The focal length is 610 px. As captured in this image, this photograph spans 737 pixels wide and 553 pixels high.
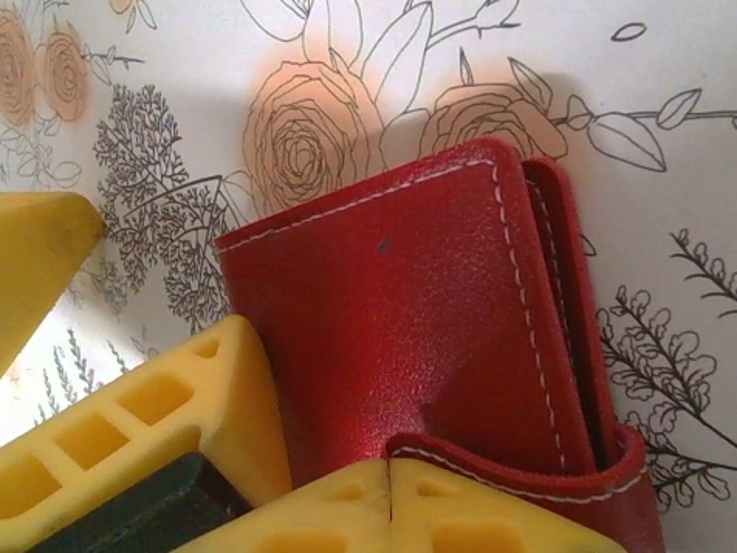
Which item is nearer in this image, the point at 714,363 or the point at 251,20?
the point at 714,363

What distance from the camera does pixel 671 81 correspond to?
0.08 m

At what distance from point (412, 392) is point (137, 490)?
0.139 ft

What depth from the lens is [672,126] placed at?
0.255ft

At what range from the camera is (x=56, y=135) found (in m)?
0.19

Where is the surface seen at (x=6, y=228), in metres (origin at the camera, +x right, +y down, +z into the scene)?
(-0.098, -0.013, 0.165)

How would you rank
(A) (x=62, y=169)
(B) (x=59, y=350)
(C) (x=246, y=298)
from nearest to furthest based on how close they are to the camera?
(C) (x=246, y=298) < (A) (x=62, y=169) < (B) (x=59, y=350)

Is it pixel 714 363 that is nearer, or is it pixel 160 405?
pixel 714 363

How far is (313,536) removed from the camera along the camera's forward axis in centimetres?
7.2

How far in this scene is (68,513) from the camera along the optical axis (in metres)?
0.08

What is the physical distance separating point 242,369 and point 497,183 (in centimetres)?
5.6

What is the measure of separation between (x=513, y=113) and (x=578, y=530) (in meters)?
0.06

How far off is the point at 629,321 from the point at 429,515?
0.132 ft

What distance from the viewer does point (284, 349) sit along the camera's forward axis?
11.9 centimetres

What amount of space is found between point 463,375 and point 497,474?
1.5 cm

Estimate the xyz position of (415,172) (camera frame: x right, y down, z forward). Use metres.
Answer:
(0.007, -0.015, 0.088)

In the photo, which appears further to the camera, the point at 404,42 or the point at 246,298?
the point at 246,298

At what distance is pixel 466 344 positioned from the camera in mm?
89

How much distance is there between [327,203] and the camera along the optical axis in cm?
10.2

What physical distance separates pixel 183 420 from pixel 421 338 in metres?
0.04

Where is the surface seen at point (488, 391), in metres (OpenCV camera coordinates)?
(0.018, 0.017, 0.088)

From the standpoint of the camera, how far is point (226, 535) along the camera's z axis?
0.07 metres

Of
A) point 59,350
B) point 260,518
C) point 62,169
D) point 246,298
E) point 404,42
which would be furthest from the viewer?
point 59,350
